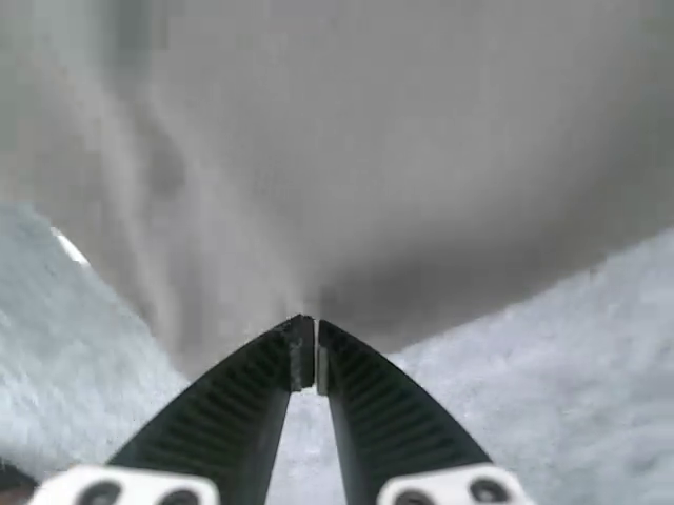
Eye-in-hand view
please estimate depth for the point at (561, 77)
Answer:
Around 11.7 cm.
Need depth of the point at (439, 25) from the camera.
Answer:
Around 11.2 cm.
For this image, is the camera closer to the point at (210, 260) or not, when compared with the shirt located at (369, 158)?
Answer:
No.
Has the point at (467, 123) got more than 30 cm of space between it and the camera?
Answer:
No.
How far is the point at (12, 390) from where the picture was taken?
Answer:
Around 20.2 cm.
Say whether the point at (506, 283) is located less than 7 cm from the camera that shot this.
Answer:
No.
